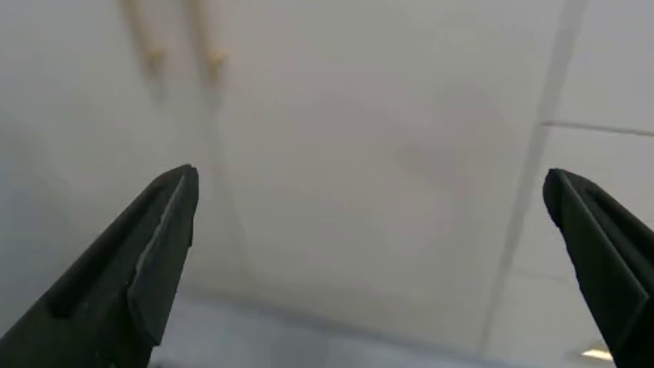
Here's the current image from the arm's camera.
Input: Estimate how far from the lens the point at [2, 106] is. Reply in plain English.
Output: Depth: 687mm.
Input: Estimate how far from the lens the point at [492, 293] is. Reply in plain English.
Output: Depth: 592mm.
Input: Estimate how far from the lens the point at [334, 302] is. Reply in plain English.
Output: Depth: 734mm.
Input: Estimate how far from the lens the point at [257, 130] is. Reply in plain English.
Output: Depth: 553mm.
